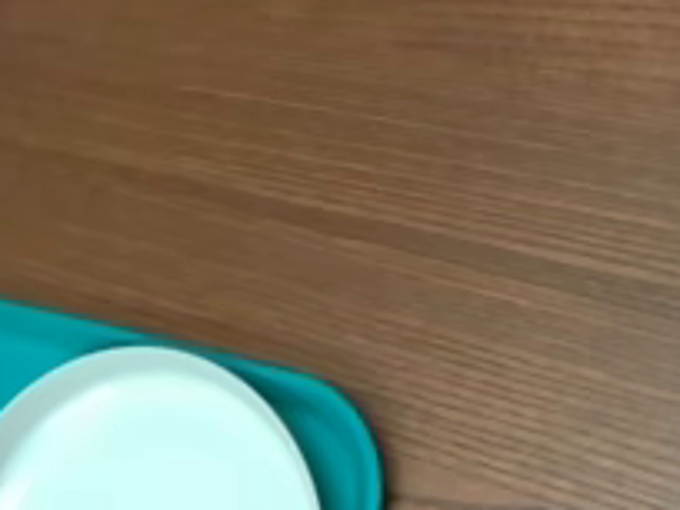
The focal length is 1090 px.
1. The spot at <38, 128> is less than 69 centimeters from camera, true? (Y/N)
Y.
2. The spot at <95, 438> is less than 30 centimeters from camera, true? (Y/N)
N.
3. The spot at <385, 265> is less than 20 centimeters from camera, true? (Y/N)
N.
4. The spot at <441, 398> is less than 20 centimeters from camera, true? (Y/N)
N.
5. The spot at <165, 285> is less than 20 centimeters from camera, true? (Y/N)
N.
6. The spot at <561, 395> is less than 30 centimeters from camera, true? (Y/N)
N.
